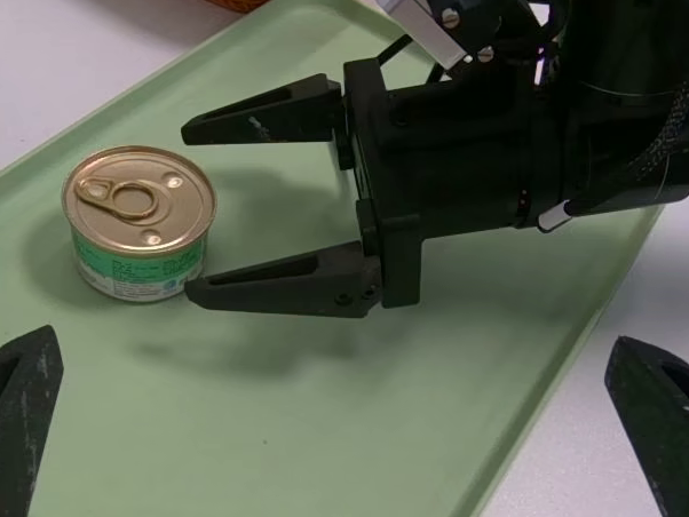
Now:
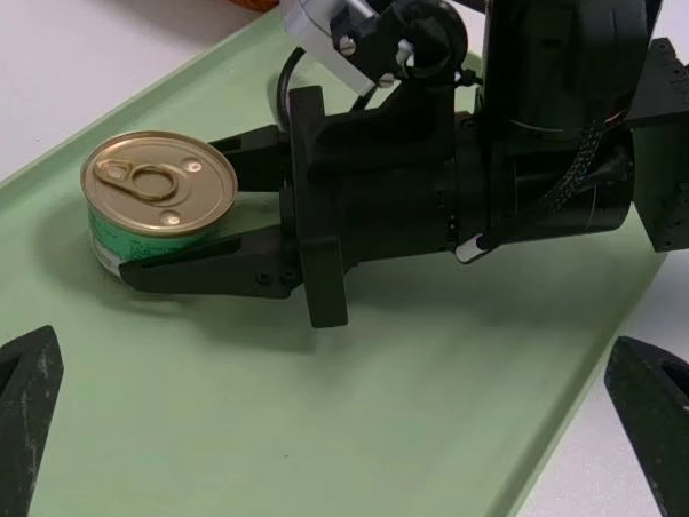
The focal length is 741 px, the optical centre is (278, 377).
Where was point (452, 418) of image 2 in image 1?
[429, 405]
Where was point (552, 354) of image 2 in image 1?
[528, 342]
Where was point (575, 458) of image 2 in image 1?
[549, 442]
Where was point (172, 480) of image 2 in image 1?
[153, 467]
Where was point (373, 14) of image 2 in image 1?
moved
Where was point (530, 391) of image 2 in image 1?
[506, 379]
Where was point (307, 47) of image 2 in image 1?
moved
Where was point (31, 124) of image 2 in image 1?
[17, 124]
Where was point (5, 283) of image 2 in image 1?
out of view
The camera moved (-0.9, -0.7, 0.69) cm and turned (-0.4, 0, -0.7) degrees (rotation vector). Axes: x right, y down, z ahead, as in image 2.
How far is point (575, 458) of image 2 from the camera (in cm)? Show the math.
Match in image 1: (549, 442)
Lens distortion: small
Without the rotation = (549, 442) rotated by (0.4, 0, 0.7) degrees = (548, 440)
Disparity in x = 548 - 575 = -27 px
Pixels from centre = 548 - 278 = 270 px
Depth = (focal length * move right - pixels from centre * move ahead) / disparity = (741 * (-0.9) - 270 * 0.69) / (-27) = (-666.9 - 186.3) / (-27) = -853.2 / (-27) = 31.6 cm
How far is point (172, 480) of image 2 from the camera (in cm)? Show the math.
Match in image 1: (153, 467)
Lens distortion: small
Without the rotation = (153, 467) rotated by (0.4, 0, 0.7) degrees = (152, 460)
Disparity in x = 152 - 172 = -20 px
Pixels from centre = 152 - 278 = -126 px
Depth = (focal length * move right - pixels from centre * move ahead) / disparity = (741 * (-0.9) - (-126) * 0.69) / (-20) = (-666.9 - (-86.94)) / (-20) = -579.96 / (-20) = 29.0 cm
